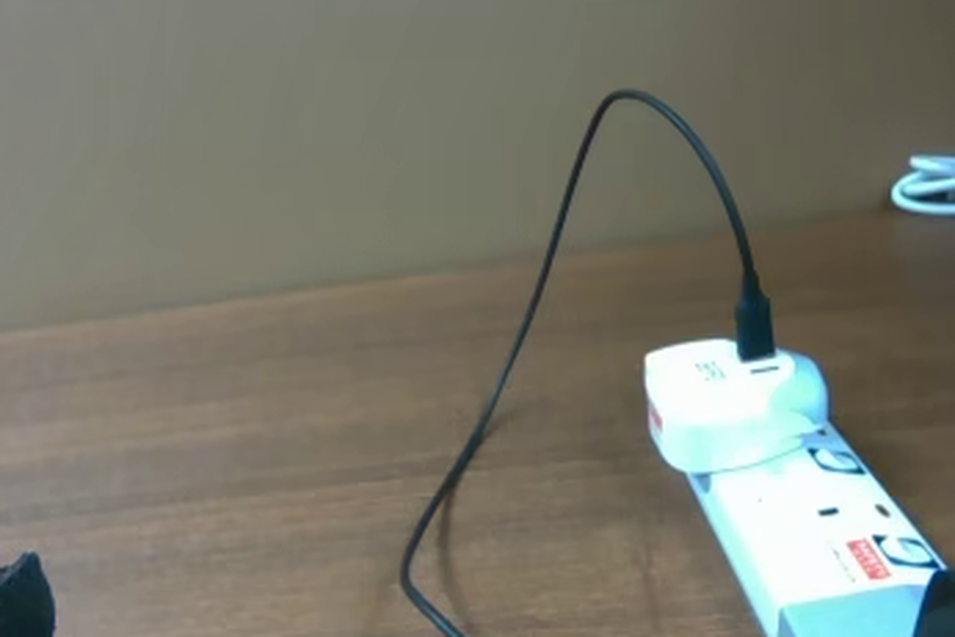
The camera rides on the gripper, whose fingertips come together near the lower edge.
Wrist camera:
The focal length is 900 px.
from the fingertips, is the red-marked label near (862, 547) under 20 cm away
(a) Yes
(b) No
b
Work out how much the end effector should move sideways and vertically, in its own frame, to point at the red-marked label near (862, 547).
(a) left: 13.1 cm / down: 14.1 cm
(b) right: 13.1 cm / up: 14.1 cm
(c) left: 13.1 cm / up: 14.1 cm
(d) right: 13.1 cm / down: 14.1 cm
d
